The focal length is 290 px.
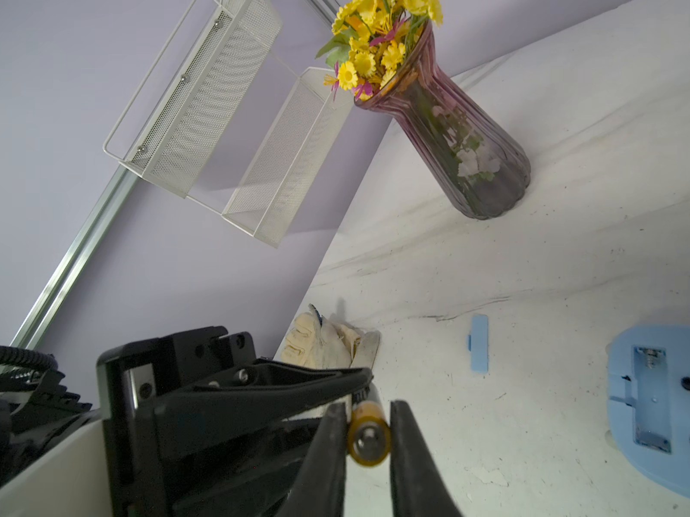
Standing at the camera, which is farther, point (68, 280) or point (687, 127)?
point (68, 280)

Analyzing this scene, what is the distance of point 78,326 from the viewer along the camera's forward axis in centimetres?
55.9

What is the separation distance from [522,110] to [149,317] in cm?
73.7

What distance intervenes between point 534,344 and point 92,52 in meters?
0.74

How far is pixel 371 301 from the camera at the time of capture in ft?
1.60

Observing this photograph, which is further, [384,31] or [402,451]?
[384,31]

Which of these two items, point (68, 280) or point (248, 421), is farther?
point (68, 280)

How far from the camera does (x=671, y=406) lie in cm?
16.2

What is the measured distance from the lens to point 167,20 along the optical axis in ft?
1.73

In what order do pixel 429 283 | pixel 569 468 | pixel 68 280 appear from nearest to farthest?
pixel 569 468, pixel 429 283, pixel 68 280

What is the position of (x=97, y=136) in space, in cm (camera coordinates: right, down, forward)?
(-41.5, -19.3, 51.8)

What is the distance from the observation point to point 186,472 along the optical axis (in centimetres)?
11.7

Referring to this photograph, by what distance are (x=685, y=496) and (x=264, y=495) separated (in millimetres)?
227

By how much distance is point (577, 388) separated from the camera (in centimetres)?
23.0

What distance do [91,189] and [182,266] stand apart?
0.18 metres

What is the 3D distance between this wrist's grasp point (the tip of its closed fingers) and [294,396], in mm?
36

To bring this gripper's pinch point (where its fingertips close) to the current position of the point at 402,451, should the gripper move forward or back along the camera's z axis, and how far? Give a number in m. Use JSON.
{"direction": "back", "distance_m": 0.024}

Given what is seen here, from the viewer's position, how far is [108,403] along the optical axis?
0.12m

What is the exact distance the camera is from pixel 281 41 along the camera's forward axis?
605mm

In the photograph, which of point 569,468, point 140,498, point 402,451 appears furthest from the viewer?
point 569,468

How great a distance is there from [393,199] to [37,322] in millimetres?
639

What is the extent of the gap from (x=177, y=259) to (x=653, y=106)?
2.422ft

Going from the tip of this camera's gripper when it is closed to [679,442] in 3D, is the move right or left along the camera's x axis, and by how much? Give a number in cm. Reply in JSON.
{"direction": "right", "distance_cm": 18.5}

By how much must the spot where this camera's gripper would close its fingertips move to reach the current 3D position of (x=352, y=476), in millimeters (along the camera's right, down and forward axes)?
(3, 209, 278)

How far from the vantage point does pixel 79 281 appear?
1.797ft

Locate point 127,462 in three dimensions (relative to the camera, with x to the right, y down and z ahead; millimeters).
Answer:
(-85, 75, 123)

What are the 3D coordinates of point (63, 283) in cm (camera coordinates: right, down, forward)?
(-47.3, 3.9, 52.8)
